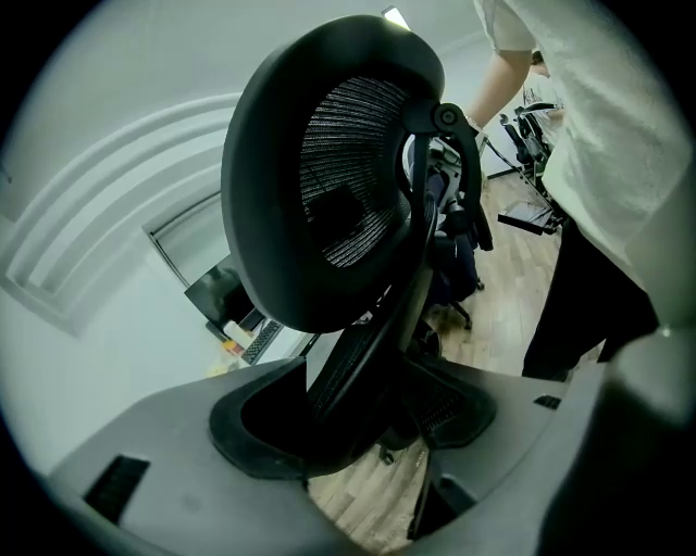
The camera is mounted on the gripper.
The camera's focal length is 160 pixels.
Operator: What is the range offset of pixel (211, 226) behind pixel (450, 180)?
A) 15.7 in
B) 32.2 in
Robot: B
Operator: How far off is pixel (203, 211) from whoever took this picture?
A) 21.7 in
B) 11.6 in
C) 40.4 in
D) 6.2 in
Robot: C
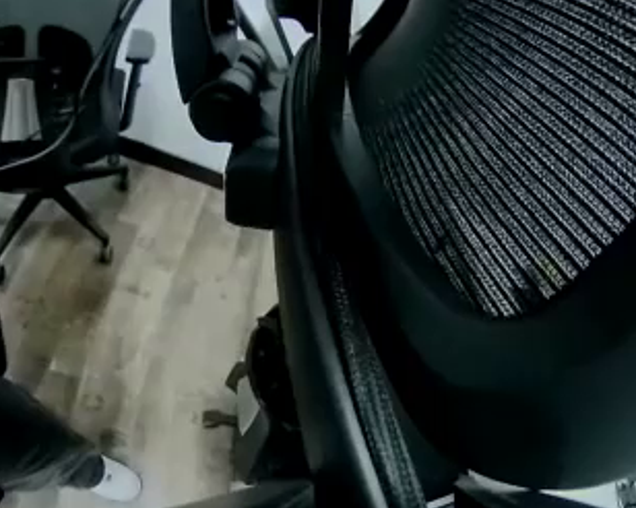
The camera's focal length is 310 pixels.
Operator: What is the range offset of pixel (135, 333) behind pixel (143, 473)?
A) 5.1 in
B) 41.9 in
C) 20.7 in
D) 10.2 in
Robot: D
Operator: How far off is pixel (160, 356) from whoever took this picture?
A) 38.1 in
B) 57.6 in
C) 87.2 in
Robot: A
